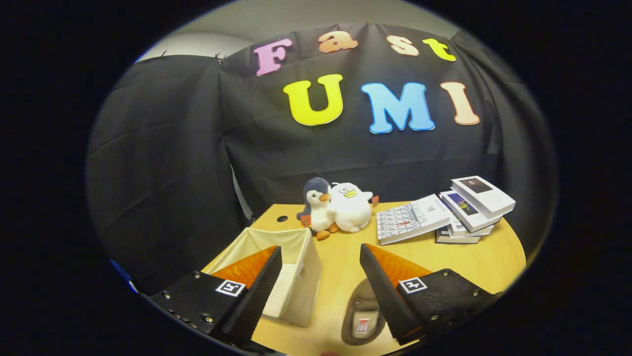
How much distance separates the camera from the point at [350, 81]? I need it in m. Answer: 0.671
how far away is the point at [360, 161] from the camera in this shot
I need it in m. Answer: 0.813
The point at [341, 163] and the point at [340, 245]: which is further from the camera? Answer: point at [341, 163]
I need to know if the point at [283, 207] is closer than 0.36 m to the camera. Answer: No.
